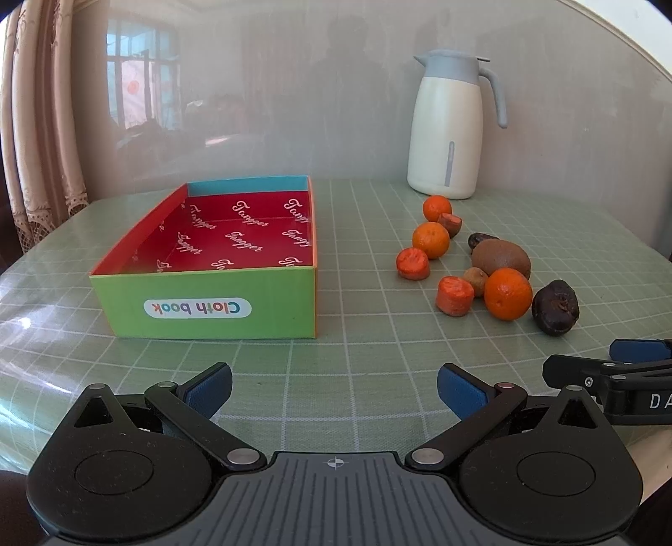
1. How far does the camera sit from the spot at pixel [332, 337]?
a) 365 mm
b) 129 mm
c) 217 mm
c)
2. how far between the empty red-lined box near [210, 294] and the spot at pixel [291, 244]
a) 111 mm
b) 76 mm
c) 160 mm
c)
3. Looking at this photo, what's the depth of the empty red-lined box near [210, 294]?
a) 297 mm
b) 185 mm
b)
